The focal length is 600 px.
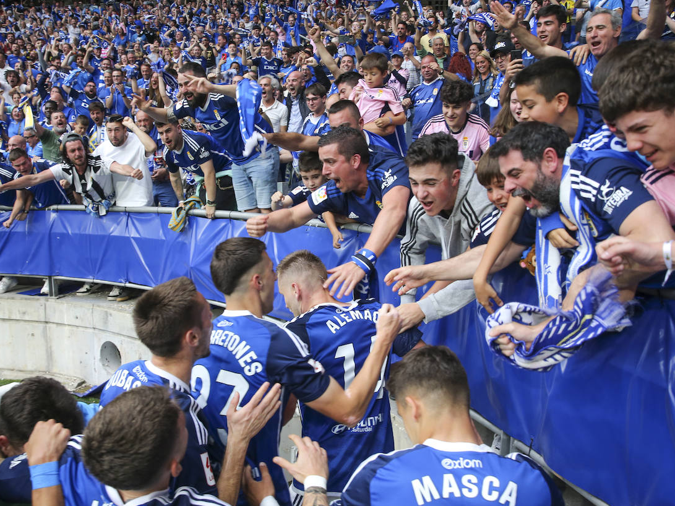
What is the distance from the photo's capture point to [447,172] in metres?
3.56

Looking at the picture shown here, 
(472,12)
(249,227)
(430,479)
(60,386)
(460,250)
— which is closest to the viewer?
(430,479)

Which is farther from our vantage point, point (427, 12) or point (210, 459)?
point (427, 12)

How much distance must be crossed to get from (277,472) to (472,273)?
4.95ft

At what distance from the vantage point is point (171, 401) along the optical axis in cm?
218

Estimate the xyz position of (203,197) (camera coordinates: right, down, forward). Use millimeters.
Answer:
(-1698, -711, 7582)

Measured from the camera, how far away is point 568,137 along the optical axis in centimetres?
328

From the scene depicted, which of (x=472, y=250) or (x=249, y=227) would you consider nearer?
(x=472, y=250)

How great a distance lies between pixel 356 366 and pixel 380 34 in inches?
504

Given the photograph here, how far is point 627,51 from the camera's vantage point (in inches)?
120

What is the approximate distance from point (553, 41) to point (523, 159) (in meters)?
3.67

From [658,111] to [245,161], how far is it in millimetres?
5359

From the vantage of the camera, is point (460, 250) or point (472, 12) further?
point (472, 12)

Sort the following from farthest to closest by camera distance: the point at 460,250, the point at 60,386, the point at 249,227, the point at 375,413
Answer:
the point at 249,227, the point at 460,250, the point at 375,413, the point at 60,386

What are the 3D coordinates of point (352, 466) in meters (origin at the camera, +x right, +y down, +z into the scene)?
(0.08, 1.14, 3.24)

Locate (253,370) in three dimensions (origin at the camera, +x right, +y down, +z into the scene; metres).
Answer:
(-0.40, 0.55, 2.84)

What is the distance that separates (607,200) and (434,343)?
2.13 m

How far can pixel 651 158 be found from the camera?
2.31m

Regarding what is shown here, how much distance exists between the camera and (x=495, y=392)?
12.2 ft

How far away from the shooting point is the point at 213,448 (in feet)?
9.37

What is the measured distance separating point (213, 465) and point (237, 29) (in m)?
20.8

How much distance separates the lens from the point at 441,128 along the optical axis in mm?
6131

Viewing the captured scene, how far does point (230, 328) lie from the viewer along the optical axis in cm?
298
